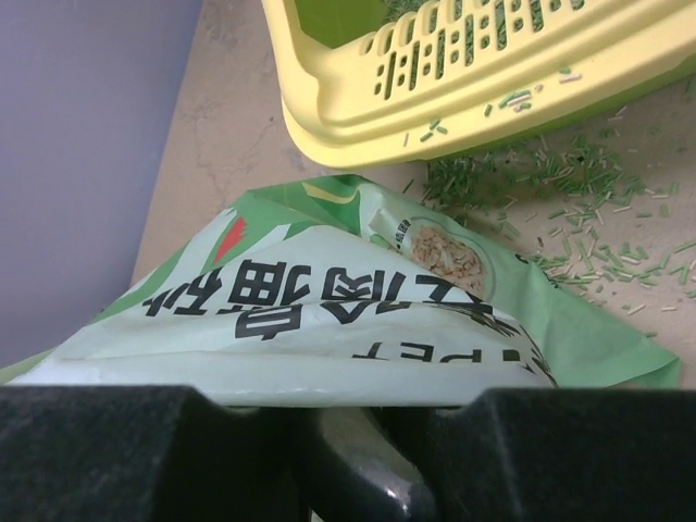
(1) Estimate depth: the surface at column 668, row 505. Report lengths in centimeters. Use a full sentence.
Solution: The surface at column 668, row 505 has a depth from the camera of 2.9 cm.
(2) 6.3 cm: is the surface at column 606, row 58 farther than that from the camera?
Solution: yes
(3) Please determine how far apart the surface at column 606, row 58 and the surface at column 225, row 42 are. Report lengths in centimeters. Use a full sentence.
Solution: Between the surface at column 606, row 58 and the surface at column 225, row 42, the distance is 46.9 cm.
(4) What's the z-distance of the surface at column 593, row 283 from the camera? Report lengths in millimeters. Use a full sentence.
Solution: The surface at column 593, row 283 appears at a camera distance of 212 mm.
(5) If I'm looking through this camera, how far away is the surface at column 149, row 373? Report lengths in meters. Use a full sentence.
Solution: From the viewpoint of this photo, the surface at column 149, row 373 is 0.076 m away.
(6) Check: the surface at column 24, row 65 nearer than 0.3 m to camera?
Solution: no
